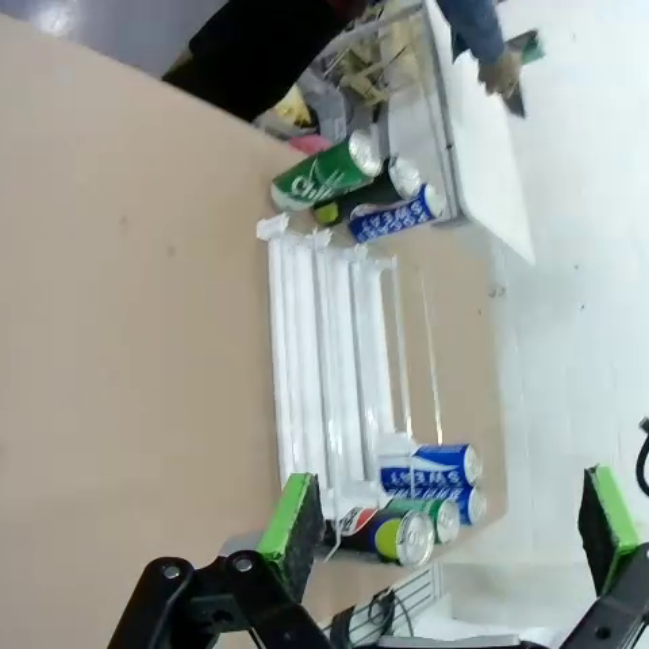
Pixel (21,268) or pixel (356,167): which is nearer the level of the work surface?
Pixel (21,268)
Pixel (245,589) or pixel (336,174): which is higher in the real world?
Pixel (245,589)
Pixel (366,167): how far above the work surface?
13.1 centimetres
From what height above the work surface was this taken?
39.4 centimetres
